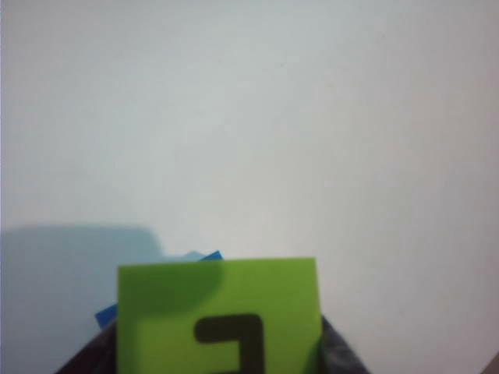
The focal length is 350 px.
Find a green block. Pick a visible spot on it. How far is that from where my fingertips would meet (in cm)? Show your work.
Where the fingertips would meet: pixel (221, 329), depth ~ 9.5 cm
Green block: pixel (238, 315), depth ~ 8.3 cm
Forward = object depth - fingertip depth = 8.3 - 9.5 = -1.2 cm
Right of the fingertips ~ 0.5 cm
Down from the fingertips ~ -0.8 cm
Distance = sqrt(forward**2 + right**2 + down**2) = sqrt((-1.2)**2 + 0.5**2 + (-0.8)**2) = 1.5 cm
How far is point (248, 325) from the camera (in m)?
0.08
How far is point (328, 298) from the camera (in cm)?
19.6
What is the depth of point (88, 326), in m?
0.17
